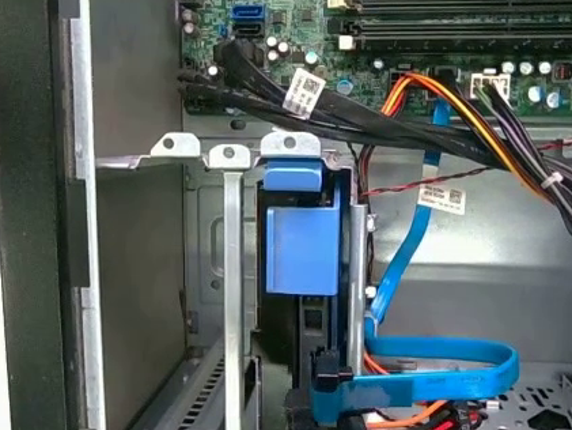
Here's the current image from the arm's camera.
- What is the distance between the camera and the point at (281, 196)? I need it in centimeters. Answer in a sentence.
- Judging by eye, the point at (281, 196) is 16.0 centimetres from the camera.
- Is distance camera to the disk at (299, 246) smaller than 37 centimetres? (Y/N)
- Y
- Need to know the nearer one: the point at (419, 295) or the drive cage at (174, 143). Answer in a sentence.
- Checking the point at (419, 295) against the drive cage at (174, 143), the one with less depth is the drive cage at (174, 143).
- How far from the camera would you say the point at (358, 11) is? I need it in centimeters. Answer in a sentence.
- From where the picture was taken, the point at (358, 11) is about 27.3 centimetres away.
